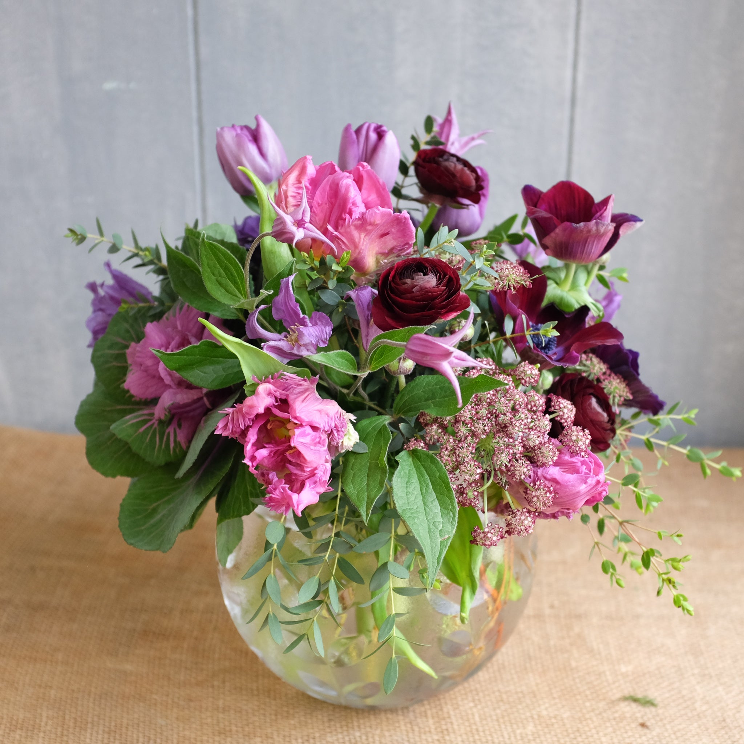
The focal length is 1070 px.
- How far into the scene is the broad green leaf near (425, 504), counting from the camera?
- Approx. 55.4 centimetres.
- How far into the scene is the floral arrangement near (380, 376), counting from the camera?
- Approx. 60.9 centimetres.
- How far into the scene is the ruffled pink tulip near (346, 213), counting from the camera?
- Approx. 55.5 centimetres.
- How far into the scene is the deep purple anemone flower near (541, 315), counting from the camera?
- Approx. 63.3 centimetres.
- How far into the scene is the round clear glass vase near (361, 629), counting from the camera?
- Approx. 63.7 centimetres.
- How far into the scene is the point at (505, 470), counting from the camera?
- Approx. 58.2 centimetres.
